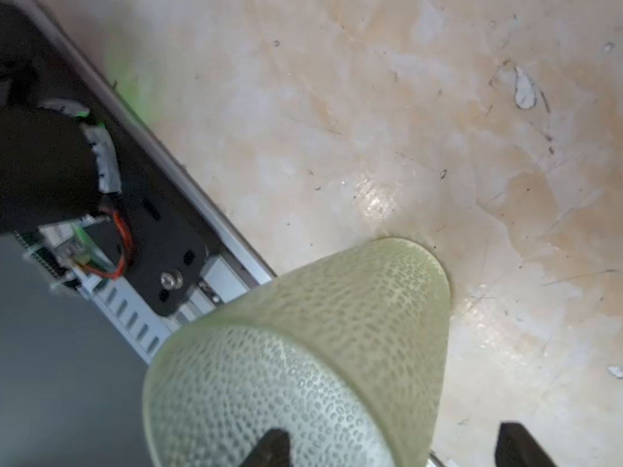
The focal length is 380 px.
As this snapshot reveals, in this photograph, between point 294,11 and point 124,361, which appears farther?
point 124,361

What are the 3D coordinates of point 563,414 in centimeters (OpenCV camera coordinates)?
(12.4, 8.4, 16.5)

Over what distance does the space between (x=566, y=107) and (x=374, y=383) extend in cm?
13.2

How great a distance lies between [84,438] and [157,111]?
0.272 m

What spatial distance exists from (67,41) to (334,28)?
17.7 centimetres

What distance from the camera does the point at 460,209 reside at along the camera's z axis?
17.0 centimetres

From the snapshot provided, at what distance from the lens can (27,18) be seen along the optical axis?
272mm

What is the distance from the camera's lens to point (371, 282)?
0.123 meters

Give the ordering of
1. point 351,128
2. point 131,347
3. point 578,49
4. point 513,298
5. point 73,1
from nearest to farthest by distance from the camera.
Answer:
point 578,49, point 513,298, point 351,128, point 73,1, point 131,347

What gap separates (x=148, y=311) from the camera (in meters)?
0.287

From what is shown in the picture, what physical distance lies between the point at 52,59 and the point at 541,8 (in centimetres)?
27.0

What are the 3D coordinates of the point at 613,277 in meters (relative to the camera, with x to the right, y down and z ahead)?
(0.131, 0.018, 0.142)

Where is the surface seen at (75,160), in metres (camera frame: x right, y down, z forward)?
(-0.119, -0.036, 0.236)

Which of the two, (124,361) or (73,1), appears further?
(124,361)

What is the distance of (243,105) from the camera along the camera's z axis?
218 millimetres

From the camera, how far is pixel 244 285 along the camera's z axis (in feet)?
0.802

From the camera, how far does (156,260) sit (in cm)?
26.2

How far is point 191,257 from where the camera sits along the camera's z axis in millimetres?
252

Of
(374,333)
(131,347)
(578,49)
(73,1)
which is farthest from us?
(131,347)

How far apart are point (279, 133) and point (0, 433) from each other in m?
0.414

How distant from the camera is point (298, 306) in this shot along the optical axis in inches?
3.84

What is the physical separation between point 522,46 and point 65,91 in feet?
0.841

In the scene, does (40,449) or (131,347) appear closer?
(131,347)
